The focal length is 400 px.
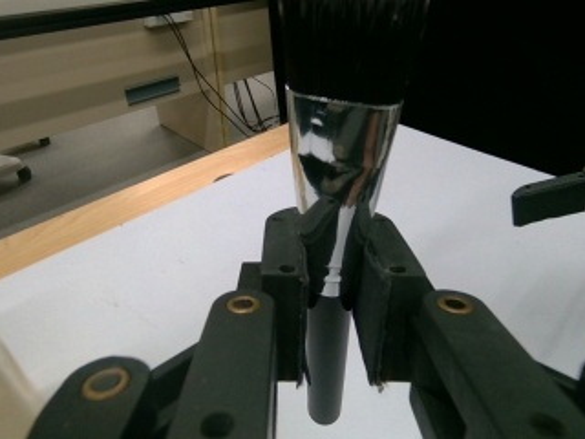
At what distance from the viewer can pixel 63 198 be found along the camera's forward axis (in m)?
1.538

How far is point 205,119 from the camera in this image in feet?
5.745

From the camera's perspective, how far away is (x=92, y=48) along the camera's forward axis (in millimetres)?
1233

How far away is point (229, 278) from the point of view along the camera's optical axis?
33.1 centimetres

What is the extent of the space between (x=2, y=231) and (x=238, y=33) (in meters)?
1.132

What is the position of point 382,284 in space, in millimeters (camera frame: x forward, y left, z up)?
(76, -17, -12)

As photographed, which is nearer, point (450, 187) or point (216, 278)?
point (216, 278)

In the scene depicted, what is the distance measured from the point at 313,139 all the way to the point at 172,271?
0.971 feet

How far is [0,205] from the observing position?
1502mm

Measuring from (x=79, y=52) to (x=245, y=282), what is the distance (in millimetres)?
1408

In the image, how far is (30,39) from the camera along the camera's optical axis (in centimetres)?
111.5

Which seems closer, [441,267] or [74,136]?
[441,267]

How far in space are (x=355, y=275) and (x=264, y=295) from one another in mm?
27

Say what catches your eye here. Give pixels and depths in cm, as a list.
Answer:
- brush (344, 145): 6.8 cm

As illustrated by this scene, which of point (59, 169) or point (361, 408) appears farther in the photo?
point (59, 169)

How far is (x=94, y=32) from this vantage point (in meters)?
1.213

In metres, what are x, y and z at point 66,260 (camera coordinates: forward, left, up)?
(0.351, 0.203, -0.037)

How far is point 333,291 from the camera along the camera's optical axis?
0.092 m
